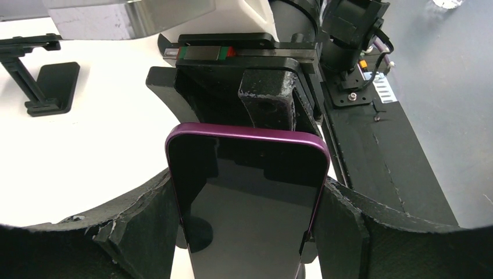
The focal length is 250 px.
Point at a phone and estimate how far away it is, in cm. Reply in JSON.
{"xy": [249, 171], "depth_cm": 11.2}
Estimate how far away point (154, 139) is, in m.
0.412
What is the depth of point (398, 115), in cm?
42.8
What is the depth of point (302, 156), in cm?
10.5
